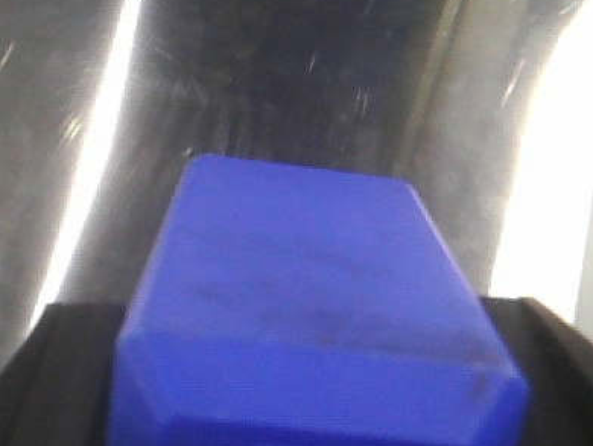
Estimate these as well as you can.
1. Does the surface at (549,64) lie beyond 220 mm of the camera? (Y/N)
Y
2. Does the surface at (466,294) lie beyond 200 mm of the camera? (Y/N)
N
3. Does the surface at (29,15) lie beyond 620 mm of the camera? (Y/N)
N
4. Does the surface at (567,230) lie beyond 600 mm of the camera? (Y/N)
N
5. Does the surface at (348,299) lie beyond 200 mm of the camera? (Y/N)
N
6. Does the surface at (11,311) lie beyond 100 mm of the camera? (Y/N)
Y
